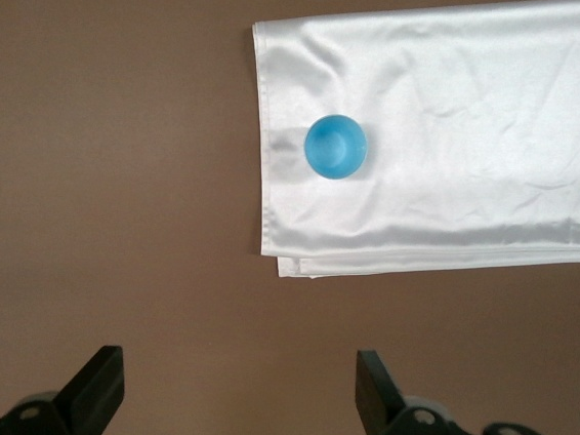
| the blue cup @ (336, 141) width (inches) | 3 |
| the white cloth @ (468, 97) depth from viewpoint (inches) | 21 |
